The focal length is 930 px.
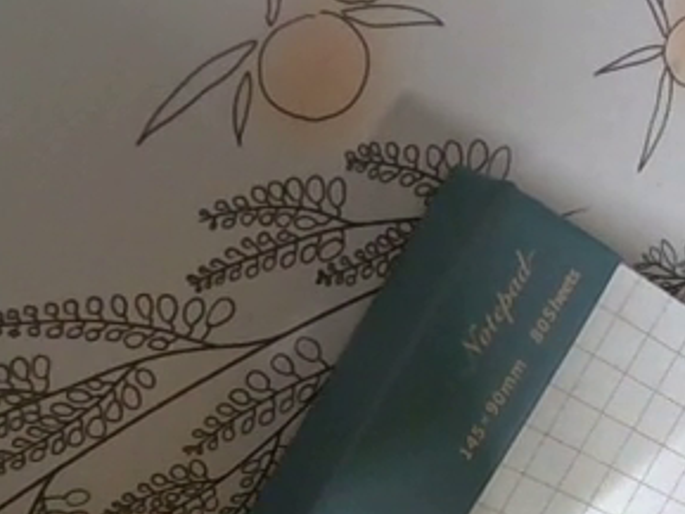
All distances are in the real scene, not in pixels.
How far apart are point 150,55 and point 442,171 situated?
3.3cm

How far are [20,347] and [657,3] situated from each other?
78 millimetres

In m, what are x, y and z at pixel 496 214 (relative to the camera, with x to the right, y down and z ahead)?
(0.015, -0.004, 0.091)

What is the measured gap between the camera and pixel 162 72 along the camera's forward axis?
0.091 m

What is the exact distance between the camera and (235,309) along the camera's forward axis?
0.322 feet

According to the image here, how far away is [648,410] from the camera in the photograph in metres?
0.102

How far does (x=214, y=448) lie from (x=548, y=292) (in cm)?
4.0

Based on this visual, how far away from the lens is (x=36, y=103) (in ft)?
0.289

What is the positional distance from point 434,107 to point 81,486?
0.178ft

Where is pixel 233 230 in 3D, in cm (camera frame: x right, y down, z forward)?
(-1.1, -0.3, 9.6)

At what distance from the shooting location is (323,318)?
0.101 m

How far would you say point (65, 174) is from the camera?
0.090 meters

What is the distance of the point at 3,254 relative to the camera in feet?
0.296

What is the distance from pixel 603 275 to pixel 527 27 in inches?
1.13

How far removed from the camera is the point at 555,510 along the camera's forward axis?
10.1cm

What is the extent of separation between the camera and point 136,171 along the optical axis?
92mm

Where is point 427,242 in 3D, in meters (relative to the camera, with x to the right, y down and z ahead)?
(0.009, -0.001, 0.098)
